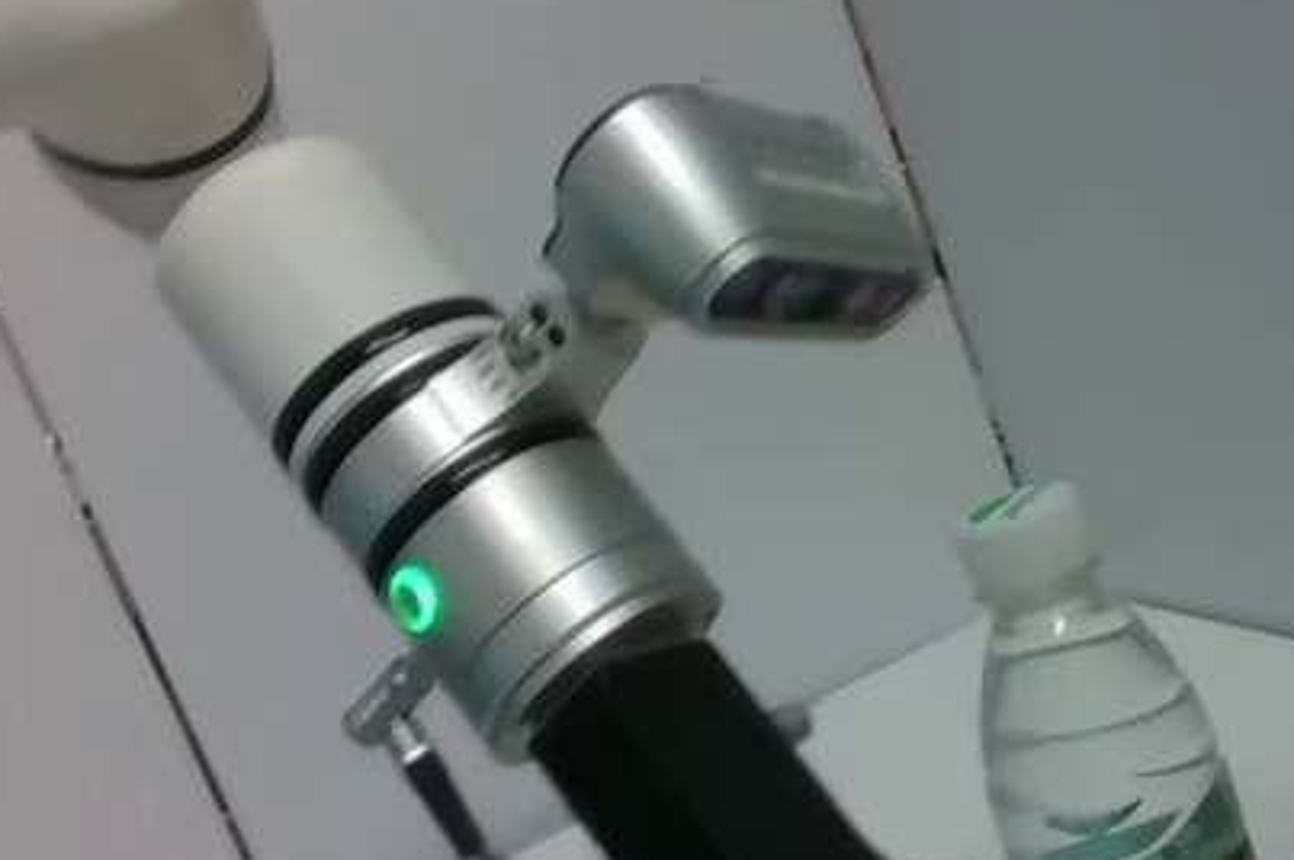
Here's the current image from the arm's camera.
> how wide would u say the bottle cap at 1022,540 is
Around 3.0 cm, I'd say.
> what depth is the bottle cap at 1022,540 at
About 45.8 cm from the camera.
